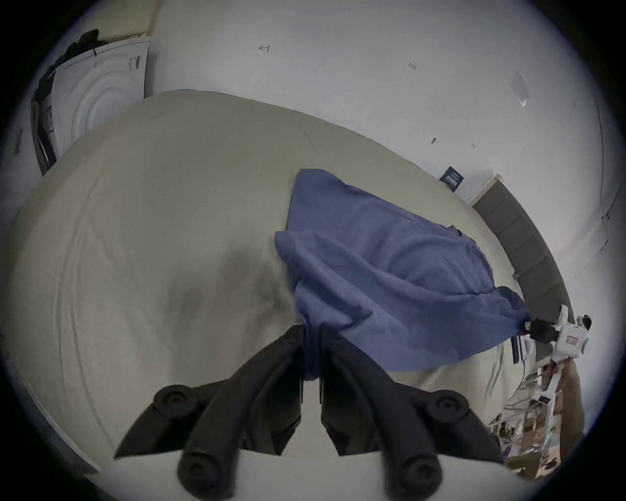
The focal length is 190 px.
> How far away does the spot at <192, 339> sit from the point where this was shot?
It's 13.4 cm away.
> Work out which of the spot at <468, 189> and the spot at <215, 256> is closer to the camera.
The nearer one is the spot at <215, 256>.
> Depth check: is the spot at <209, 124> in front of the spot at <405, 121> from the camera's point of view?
yep
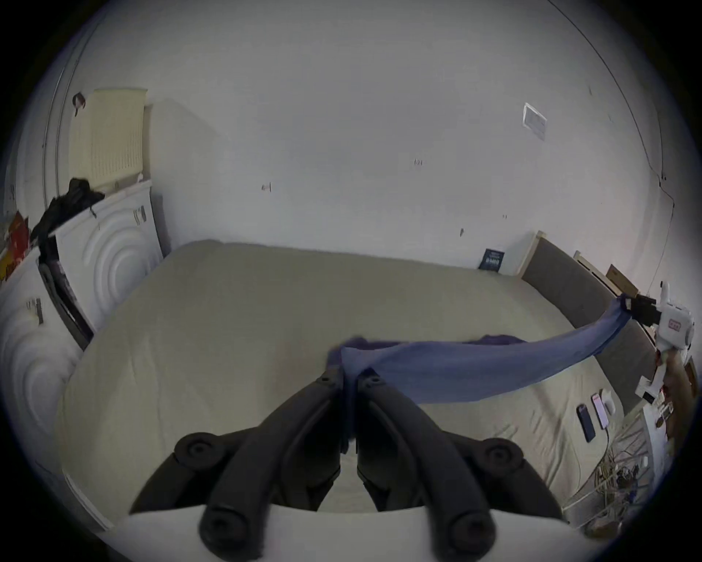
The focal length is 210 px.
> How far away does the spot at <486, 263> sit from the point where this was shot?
It's 110.4 cm away.
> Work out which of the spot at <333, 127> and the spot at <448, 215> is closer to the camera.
The nearer one is the spot at <333, 127>.
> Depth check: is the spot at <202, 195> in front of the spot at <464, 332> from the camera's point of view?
nope
